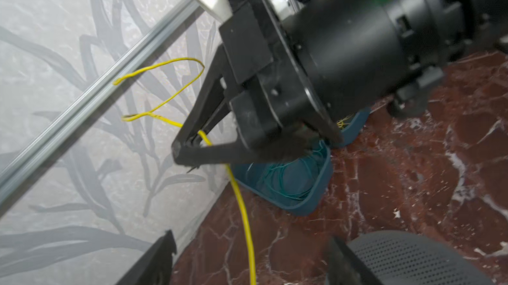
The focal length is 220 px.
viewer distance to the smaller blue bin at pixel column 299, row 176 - 51.8 cm
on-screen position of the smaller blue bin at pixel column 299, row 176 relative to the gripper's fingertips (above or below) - above
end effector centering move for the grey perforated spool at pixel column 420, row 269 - 21.4 cm to the right, then 18.6 cm down
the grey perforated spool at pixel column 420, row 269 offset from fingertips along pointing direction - 10.3 cm
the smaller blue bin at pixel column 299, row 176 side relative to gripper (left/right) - right
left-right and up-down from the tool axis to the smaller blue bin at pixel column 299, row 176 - 12.3 cm to the right, then 24.9 cm down
